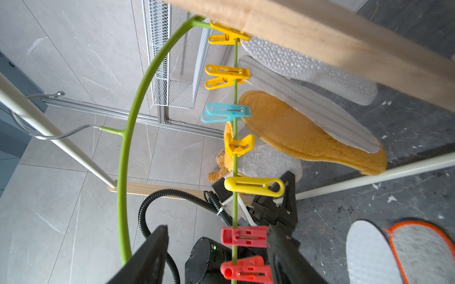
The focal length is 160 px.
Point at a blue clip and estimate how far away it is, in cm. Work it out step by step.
Position in the image: (226, 111)
Endpoints: (226, 104), (226, 121)
Size in the image = 121 − 104 = 17 px
Actual size ≈ 1.8 cm
Distance from the camera = focal length × actual size ÷ size in the image = 160 × 1.8 ÷ 17 = 16.9 cm
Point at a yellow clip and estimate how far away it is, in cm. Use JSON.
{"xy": [252, 185], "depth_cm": 15.5}
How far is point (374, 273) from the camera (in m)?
0.24
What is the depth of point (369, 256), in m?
0.25
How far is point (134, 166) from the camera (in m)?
0.76
